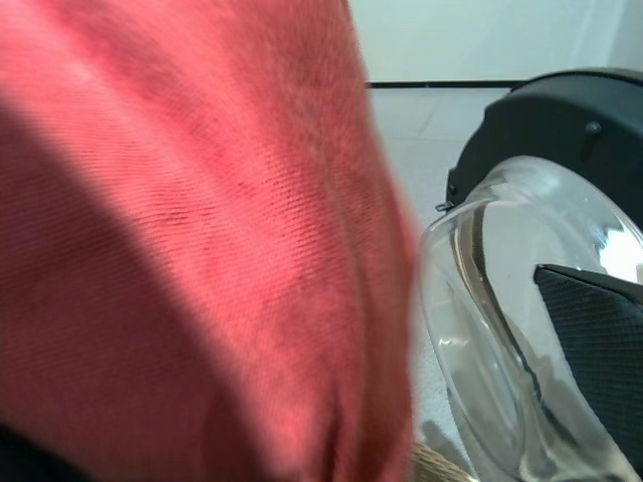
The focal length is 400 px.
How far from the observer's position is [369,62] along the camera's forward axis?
1.70 meters

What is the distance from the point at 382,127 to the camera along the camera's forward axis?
1578mm

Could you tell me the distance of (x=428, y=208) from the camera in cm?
119.8

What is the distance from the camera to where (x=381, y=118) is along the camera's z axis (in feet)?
5.33
